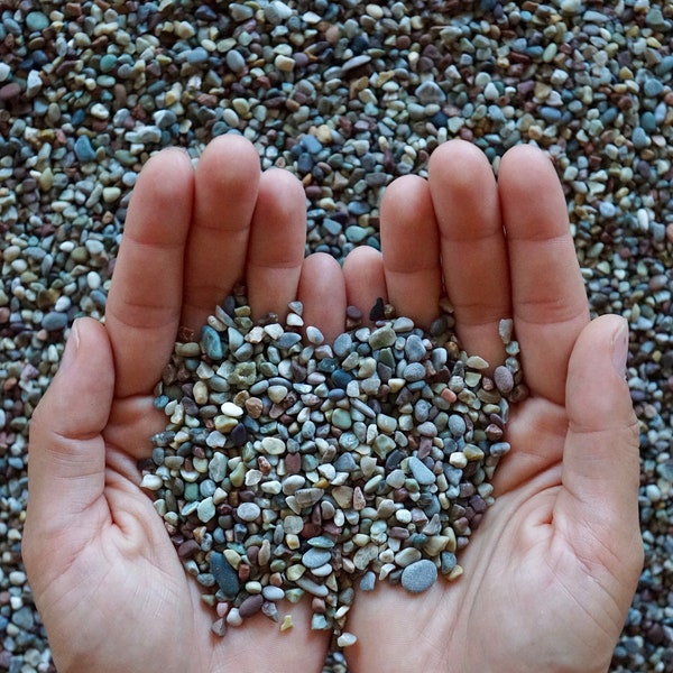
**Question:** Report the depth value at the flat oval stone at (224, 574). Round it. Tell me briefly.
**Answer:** Roughly 34 cm.

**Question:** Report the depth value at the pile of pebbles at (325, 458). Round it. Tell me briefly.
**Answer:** Roughly 34 cm.

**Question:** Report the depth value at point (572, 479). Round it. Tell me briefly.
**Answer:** Roughly 32 cm.

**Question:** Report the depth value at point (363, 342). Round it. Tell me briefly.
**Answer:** Roughly 35 cm.

